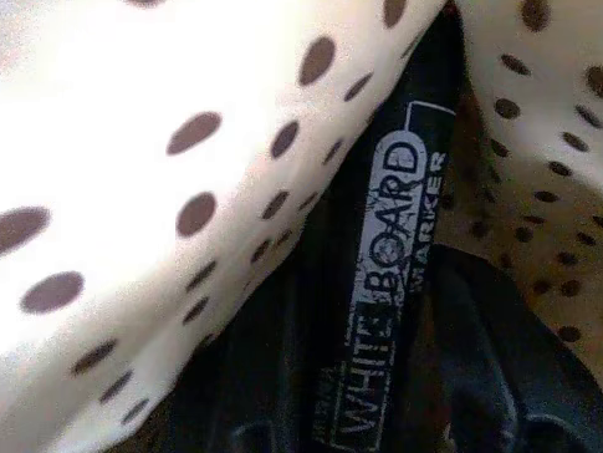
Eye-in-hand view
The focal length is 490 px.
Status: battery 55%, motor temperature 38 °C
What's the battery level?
It's at 55%.

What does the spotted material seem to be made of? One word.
Fabric

Along the viewing direction, how far away is the black marker at column 389, row 173 (cm)?
7.5 cm.

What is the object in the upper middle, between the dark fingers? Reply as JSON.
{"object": "whiteboard marker"}

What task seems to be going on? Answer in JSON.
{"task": "gripping a marker in or near a spotted cloth"}

